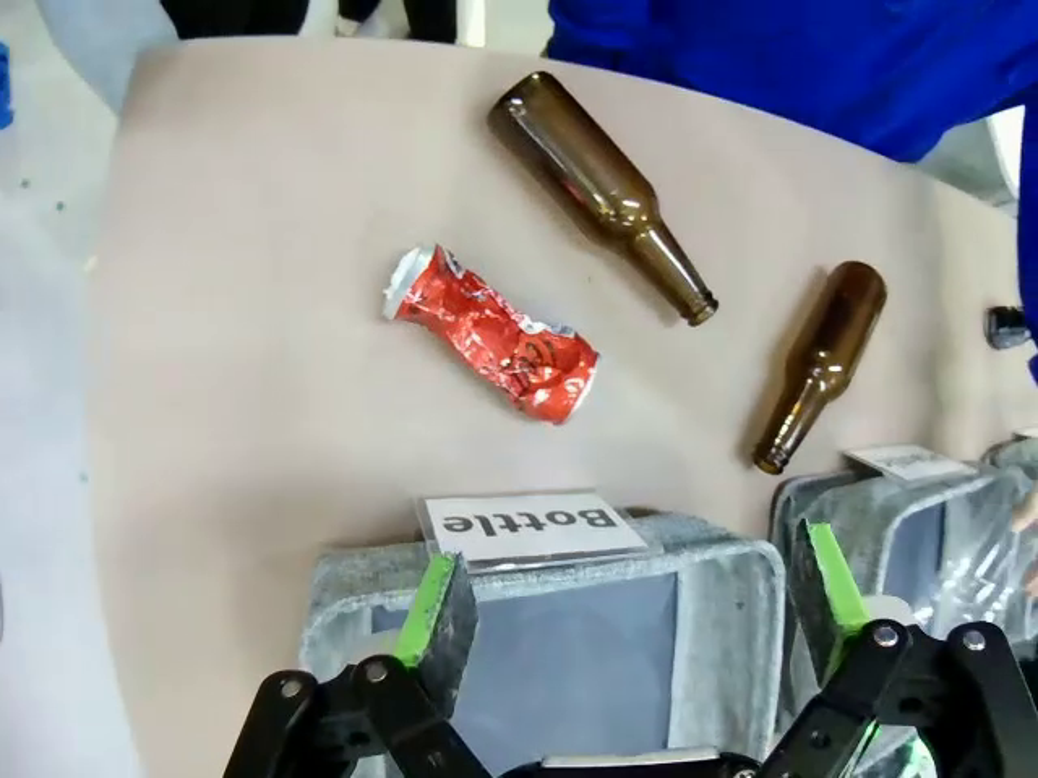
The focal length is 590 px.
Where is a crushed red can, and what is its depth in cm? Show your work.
Location: (539, 363)
Endpoints: (396, 269), (585, 395)
Span in pixels = sqrt((585 - 396)^2 + (395 - 269)^2) = 227 px
True span: about 12.6 cm
Distance from the camera = focal length * true span / span in pixels = 590 * 12.6 / 227 = 32.7 cm
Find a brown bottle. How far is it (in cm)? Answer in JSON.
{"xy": [539, 120], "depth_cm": 32.6}
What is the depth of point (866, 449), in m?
0.463
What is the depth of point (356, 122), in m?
0.342
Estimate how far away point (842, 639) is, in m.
0.088
